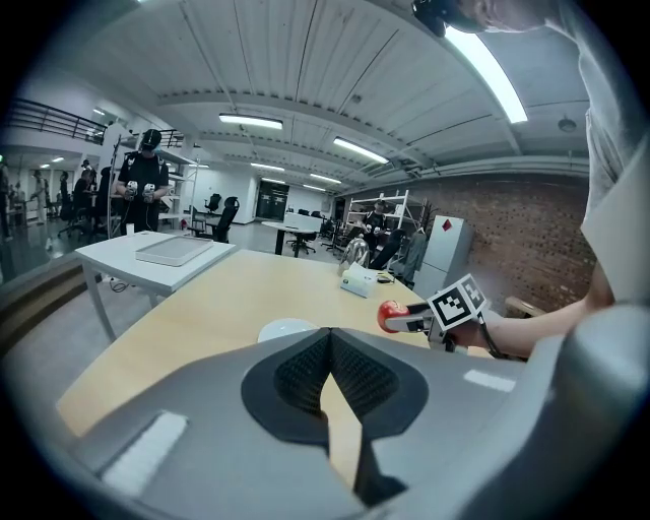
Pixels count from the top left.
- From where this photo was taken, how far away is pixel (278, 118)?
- 2353 mm
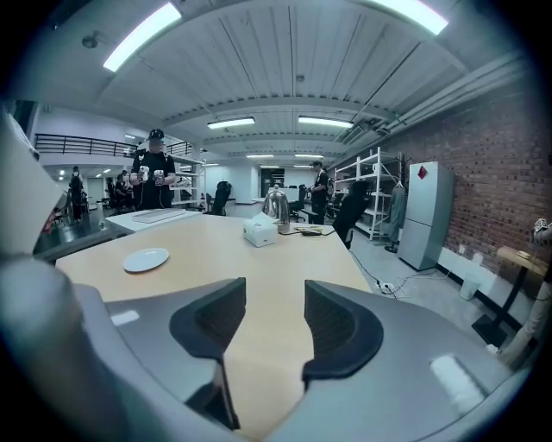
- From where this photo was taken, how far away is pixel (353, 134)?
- 2931 mm
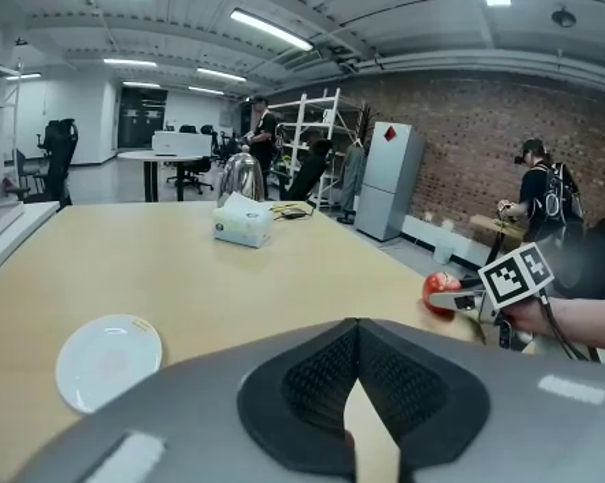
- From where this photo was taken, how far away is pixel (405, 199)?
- 2496 mm
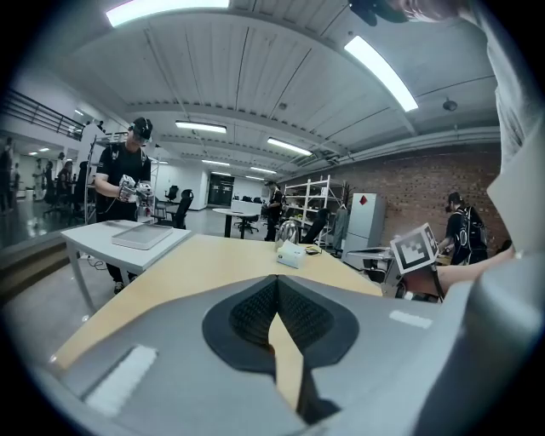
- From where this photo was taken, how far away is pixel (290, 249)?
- 671 mm
